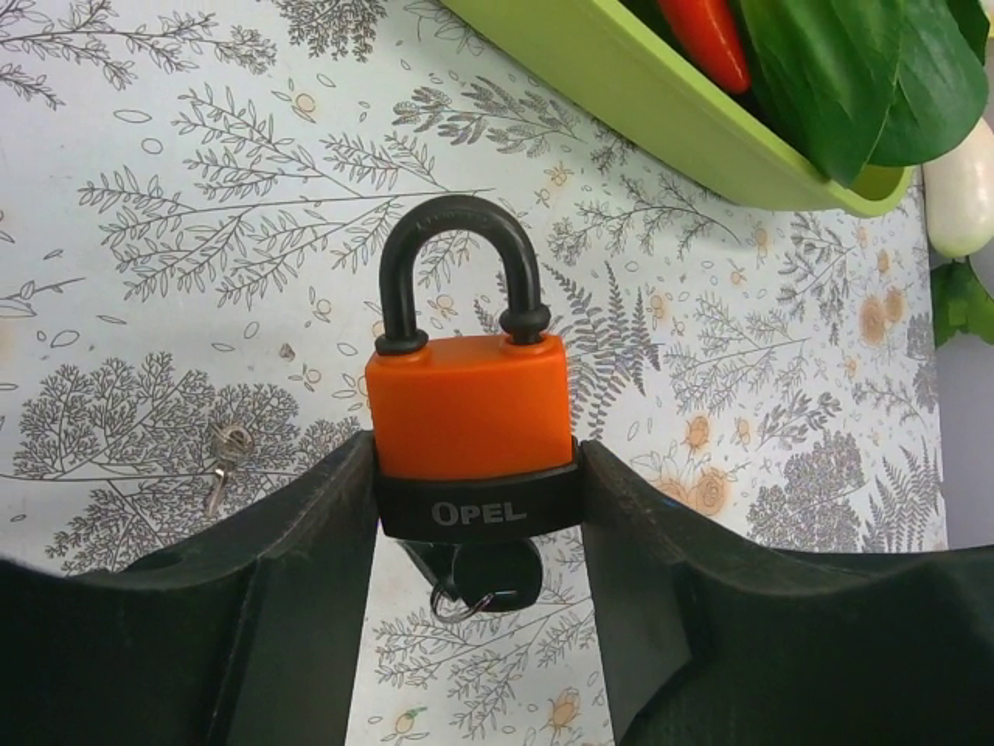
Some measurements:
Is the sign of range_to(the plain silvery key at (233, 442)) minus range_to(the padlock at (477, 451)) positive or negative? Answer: positive
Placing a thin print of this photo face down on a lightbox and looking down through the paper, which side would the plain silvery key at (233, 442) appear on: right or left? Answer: right
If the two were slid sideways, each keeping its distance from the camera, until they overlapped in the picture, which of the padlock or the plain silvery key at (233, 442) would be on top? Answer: the padlock
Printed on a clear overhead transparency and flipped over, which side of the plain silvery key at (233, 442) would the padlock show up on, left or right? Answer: left
